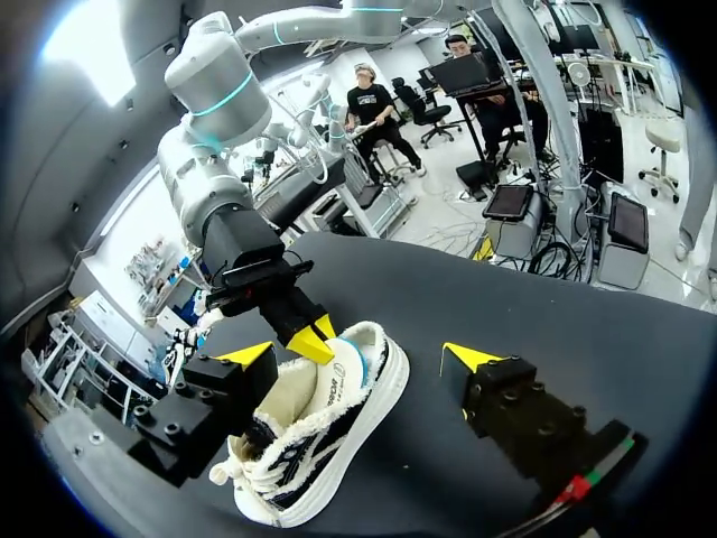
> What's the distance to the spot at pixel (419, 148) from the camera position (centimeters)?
It's 309.1 centimeters away.
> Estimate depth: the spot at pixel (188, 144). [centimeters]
It's about 21.5 centimeters away.
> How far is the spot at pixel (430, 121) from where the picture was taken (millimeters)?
The depth is 2790 millimeters.
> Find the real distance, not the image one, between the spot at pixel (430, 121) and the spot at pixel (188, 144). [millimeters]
Somewhere around 3385 millimeters.
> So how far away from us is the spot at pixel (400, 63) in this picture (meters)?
Depth: 4.187 meters.
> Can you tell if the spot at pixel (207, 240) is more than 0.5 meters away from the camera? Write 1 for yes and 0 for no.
0
